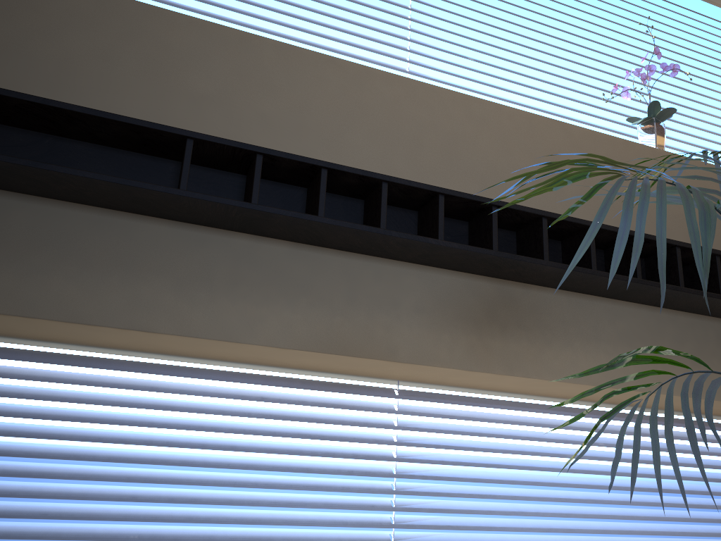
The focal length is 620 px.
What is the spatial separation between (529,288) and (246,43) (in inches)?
55.0

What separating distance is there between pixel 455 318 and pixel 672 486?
1481 millimetres

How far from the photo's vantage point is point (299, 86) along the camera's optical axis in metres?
2.28

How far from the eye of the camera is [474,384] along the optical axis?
98.8 inches

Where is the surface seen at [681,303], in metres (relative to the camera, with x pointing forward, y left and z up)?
(2.57, -1.32, -0.07)

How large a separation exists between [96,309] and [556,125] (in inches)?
78.4

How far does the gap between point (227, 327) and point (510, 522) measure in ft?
4.71

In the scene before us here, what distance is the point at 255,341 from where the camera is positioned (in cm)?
198

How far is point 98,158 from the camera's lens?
192 centimetres

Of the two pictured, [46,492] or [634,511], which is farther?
[634,511]

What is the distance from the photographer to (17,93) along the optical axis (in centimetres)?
171

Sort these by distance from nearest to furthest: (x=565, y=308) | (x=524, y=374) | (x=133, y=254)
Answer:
(x=133, y=254)
(x=524, y=374)
(x=565, y=308)

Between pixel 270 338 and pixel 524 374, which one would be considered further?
pixel 524 374

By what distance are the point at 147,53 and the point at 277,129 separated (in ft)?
1.62

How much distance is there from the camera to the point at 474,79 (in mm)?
3073

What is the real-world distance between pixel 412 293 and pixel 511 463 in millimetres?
913

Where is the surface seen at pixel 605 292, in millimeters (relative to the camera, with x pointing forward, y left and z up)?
(2472, -972, -23)

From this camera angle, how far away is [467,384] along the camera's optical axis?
2520 millimetres

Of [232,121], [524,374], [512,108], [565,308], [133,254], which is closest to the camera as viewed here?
[133,254]

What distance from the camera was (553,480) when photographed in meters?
2.64

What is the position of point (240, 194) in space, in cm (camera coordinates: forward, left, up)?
(206, 40, 31)

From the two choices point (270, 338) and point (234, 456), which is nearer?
point (270, 338)

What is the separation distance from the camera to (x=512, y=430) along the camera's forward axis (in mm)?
2660
